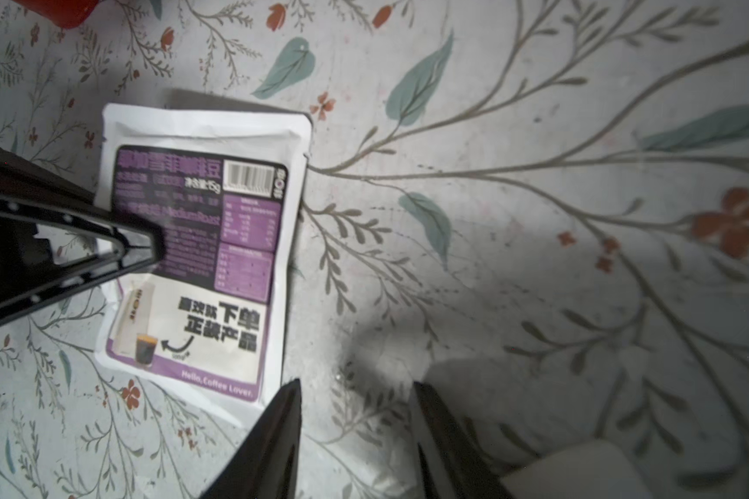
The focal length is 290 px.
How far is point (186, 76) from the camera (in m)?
0.154
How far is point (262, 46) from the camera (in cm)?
13.3
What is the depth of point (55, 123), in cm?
21.0
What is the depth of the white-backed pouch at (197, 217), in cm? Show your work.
True size ≈ 12.8 cm
Edges: (180, 397), (208, 111)
Apparent size = √((208 - 180)² + (397 - 111)²) = 287 px
Distance from the camera = focal length · true size / apparent size = 290 · 12.8 / 287 = 12.9 cm
